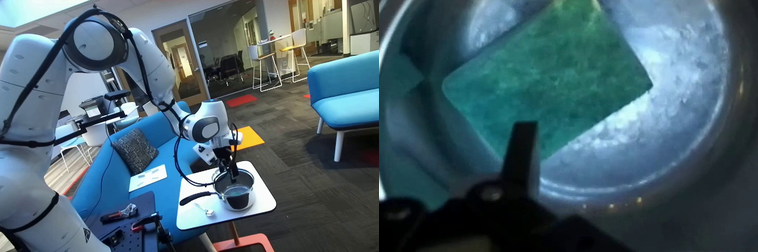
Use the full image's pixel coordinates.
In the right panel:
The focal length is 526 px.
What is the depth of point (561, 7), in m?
0.241
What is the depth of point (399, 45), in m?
0.177
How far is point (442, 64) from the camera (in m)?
0.241
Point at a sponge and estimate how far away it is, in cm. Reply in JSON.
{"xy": [551, 72], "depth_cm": 25.0}
